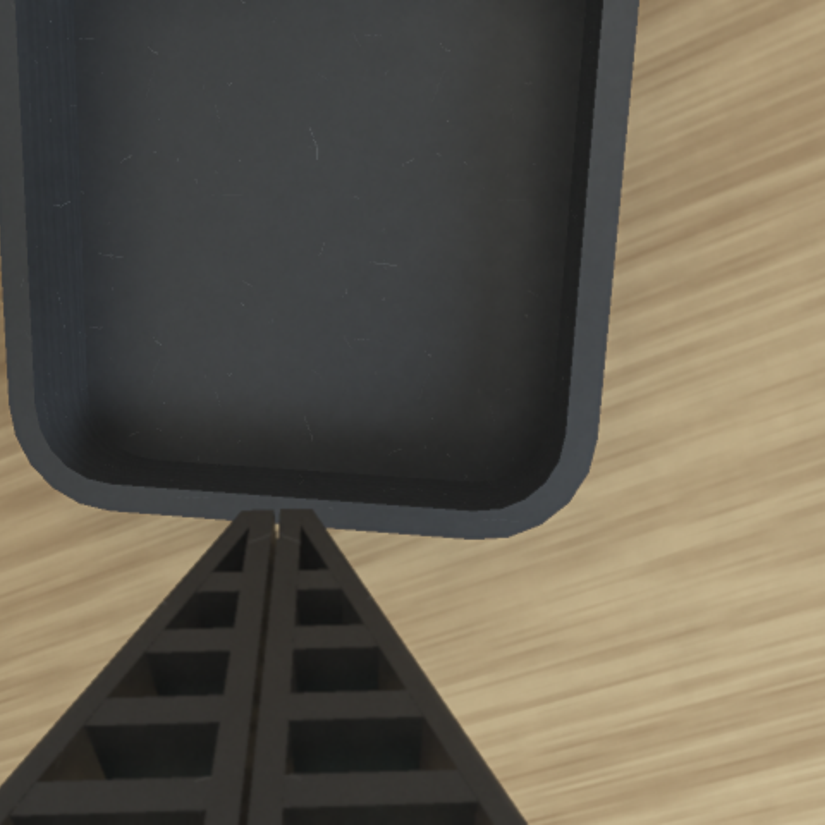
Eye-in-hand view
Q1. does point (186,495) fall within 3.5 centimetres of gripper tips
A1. No

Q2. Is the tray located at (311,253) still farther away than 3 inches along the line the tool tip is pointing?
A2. Yes

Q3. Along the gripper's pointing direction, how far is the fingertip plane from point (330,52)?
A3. About 10.9 centimetres

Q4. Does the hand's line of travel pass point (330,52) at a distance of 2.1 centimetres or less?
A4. No

